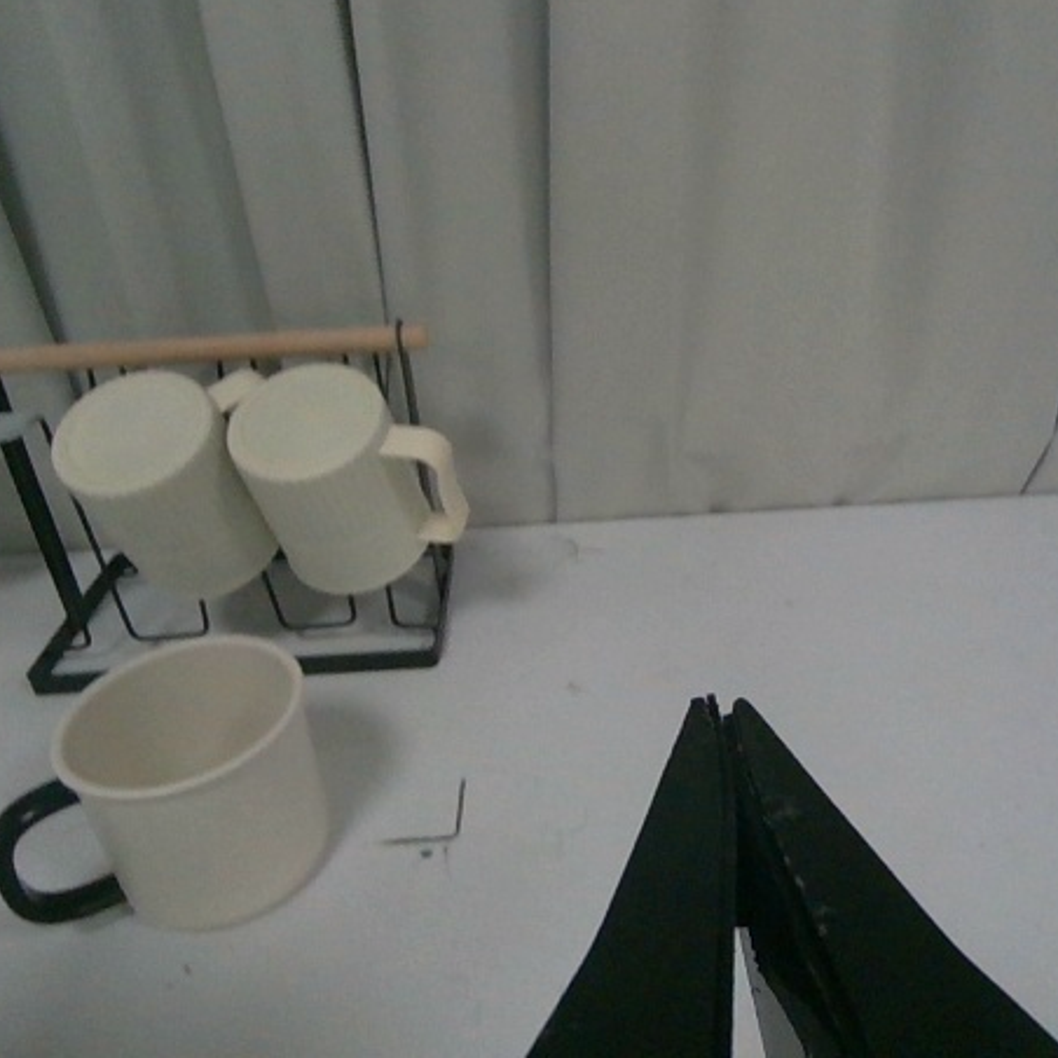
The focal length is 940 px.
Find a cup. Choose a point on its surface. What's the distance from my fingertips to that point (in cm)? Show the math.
Where the fingertips would meet: at (680, 717), depth ≈ 10.0 cm
Cup: at (181, 752), depth ≈ 41.5 cm
Ahead = object depth - fingertip depth = 41.5 - 10.0 = 31.5 cm
Right of the fingertips ≈ -19.9 cm
Down from the fingertips ≈ 8.7 cm
Straight-line distance = sqrt(ahead^2 + right^2 + down^2) = sqrt(31.5^2 + (-19.9)^2 + 8.7^2) = 38.3 cm
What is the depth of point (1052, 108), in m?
0.505
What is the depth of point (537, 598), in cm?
58.2
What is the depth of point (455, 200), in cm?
50.8
